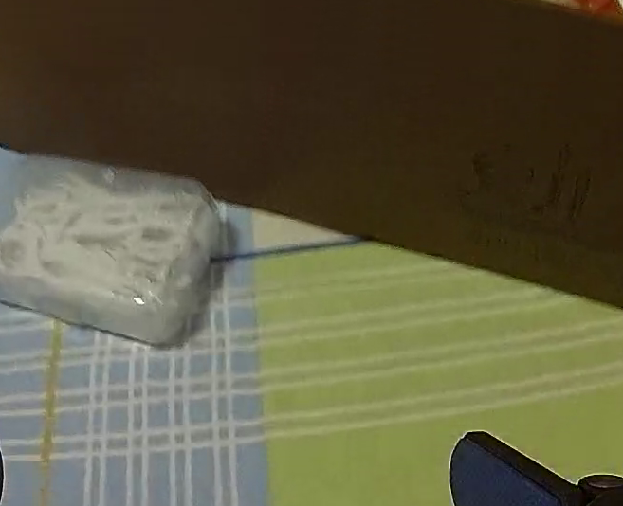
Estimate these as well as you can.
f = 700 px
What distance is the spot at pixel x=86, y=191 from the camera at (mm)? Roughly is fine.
258 millimeters
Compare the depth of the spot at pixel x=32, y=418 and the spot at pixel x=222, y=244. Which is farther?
The spot at pixel x=222, y=244
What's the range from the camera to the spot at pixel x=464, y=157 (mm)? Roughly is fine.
213 millimeters
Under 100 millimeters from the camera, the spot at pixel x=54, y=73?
No
